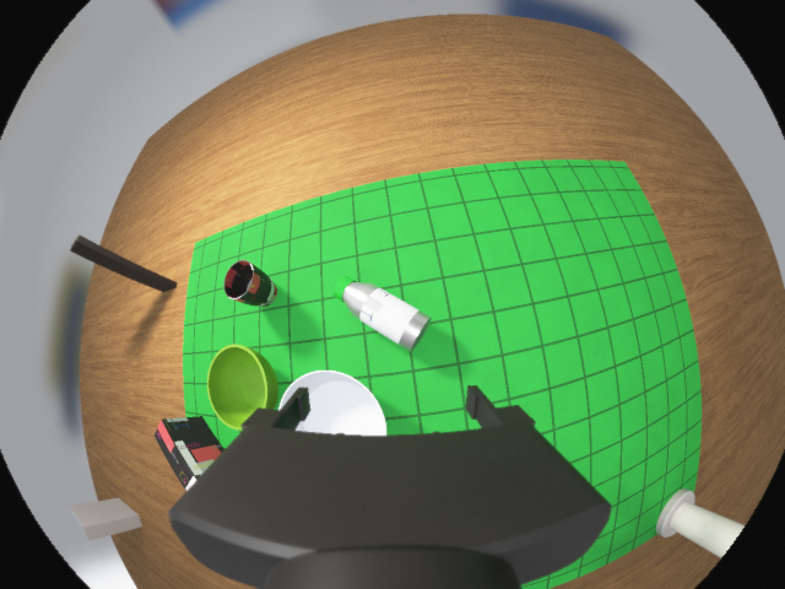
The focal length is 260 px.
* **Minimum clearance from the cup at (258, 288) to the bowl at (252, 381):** 5.5 cm
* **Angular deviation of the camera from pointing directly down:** 19°
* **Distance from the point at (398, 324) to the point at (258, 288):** 18.5 cm
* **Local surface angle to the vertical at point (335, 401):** 90°
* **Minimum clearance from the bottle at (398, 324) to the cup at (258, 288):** 9.9 cm
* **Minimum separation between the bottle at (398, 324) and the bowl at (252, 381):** 12.0 cm
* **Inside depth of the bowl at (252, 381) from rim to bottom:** 5.0 cm
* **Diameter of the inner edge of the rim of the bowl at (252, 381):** 10.3 cm
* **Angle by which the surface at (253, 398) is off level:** 1°
